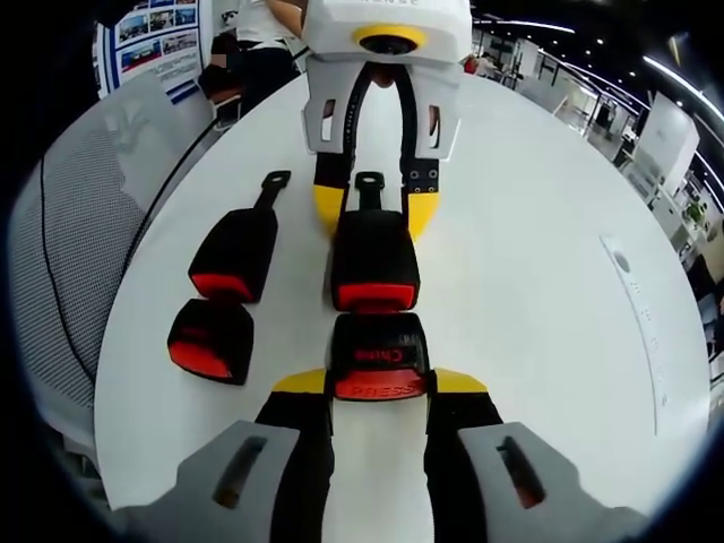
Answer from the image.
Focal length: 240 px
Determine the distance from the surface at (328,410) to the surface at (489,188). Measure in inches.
Estimated: 11in.
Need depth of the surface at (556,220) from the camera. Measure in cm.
It's 23cm away.
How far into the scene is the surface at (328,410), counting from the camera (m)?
I'd say 0.08m.
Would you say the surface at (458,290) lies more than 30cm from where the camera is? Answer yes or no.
no
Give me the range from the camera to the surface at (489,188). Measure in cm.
It's roughly 25cm from the lens.
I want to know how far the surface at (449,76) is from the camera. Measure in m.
It's 0.11m away.
